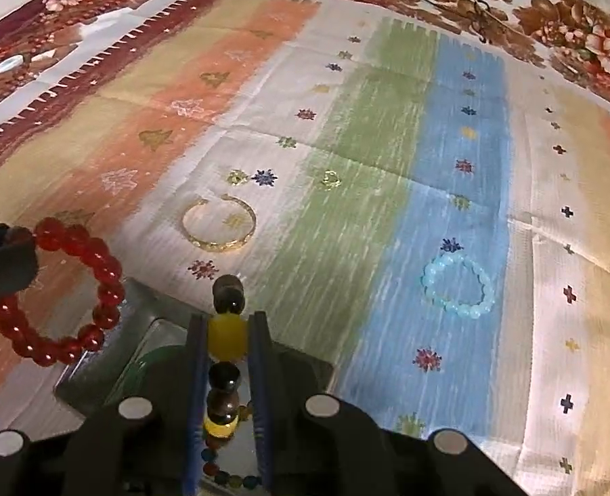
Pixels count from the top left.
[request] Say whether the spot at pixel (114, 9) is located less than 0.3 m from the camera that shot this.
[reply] No
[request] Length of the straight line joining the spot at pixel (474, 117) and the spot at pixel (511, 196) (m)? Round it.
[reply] 0.14 m
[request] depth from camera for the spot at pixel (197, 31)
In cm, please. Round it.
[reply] 59 cm
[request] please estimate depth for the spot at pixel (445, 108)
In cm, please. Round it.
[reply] 51 cm
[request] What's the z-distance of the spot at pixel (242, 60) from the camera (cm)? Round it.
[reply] 53 cm
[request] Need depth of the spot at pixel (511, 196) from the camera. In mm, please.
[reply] 421 mm
